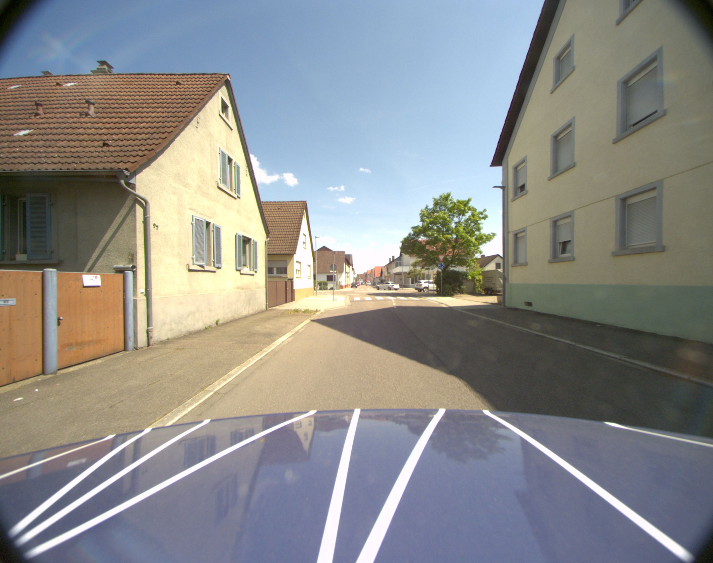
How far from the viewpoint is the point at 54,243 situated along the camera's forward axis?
5488mm

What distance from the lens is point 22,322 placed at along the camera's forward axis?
3809 millimetres

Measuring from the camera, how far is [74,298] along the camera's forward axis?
14.8 ft

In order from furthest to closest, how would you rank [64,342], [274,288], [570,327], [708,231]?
[274,288] > [570,327] > [708,231] > [64,342]

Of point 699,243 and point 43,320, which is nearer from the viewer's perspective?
point 43,320

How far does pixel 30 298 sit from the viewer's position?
12.9 ft

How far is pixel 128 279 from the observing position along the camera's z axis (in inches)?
216

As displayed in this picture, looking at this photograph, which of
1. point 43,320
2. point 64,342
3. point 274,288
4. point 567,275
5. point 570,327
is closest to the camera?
point 43,320

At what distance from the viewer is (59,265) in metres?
5.51

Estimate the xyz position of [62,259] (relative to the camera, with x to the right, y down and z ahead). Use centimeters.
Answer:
(-649, -54, 551)

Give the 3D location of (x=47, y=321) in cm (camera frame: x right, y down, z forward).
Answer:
(-498, 60, 401)

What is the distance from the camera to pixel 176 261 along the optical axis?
6.85 metres

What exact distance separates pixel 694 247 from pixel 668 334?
6.84 feet

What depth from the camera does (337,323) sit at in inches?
392

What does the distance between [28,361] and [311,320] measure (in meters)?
7.52

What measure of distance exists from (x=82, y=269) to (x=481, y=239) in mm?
26266

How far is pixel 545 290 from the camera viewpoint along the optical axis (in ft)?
34.2

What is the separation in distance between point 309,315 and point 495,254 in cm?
4698

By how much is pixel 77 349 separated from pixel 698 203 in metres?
13.0

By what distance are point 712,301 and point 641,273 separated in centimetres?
158

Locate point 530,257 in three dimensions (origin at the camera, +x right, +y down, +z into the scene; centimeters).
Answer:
(790, -120, 1146)

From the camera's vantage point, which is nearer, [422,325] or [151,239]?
[151,239]

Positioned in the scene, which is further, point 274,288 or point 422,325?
point 274,288
